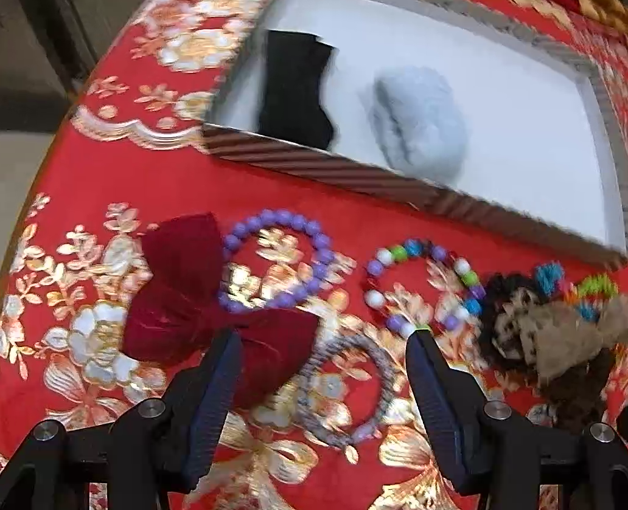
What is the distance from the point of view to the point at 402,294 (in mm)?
217

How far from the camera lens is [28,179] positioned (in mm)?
1079

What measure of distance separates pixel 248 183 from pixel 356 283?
0.091 m

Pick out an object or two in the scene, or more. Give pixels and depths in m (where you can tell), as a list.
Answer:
- multicolour bead bracelet [418,290]
- purple bead bracelet [275,256]
- black scrunchie [490,340]: 0.202 m
- dark red bow [199,305]: 0.184 m
- grey-lilac bracelet [348,390]
- striped-rim white tray [406,189]: 0.214 m

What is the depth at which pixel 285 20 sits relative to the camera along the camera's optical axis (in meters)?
0.282

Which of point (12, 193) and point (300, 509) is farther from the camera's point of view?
point (12, 193)

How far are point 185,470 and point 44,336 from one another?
0.615 ft

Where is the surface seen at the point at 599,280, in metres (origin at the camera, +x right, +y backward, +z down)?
(0.218, -0.227, 0.021)

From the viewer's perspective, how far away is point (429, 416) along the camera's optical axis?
0.289ft

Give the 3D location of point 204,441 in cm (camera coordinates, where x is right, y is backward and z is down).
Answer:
(-2.6, -7.8, 4.4)

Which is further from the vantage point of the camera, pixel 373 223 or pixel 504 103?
pixel 504 103

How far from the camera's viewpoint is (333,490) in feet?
0.586

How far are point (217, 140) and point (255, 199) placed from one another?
0.043m

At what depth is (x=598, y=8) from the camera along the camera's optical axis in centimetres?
36.0

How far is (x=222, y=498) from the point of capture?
0.172m

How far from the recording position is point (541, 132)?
27.1 centimetres

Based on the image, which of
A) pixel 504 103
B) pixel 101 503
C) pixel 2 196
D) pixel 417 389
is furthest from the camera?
pixel 2 196

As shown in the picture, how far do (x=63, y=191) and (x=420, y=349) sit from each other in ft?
0.780
